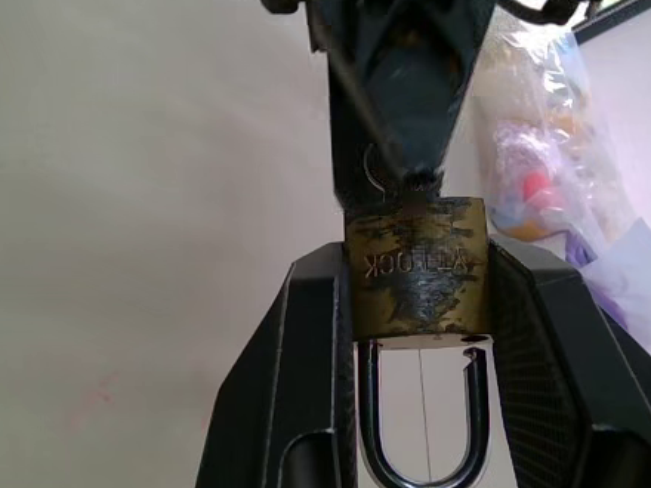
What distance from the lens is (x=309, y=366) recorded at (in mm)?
66

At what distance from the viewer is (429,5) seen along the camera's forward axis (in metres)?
0.078

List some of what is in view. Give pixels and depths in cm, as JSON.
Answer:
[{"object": "brass padlock", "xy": [417, 272], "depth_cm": 8.8}]

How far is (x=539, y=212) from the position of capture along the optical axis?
17.38 inches

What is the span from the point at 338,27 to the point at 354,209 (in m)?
0.028

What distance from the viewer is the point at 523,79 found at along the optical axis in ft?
1.632

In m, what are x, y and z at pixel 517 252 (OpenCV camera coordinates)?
(0.029, 0.001, 0.087)

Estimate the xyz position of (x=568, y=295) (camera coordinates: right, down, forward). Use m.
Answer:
(0.030, 0.006, 0.071)

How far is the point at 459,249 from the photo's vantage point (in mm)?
89

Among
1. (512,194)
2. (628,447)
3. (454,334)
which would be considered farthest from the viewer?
(512,194)

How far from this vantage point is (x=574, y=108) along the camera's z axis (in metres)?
0.556

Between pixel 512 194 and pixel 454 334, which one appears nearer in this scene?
pixel 454 334

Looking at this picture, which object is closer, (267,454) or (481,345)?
(267,454)

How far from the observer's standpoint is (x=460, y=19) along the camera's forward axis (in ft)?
0.260

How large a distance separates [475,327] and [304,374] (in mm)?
33

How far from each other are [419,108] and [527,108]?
43.7 cm

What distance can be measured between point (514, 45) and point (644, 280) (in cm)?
23.5

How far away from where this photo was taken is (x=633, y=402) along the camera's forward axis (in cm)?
5.9
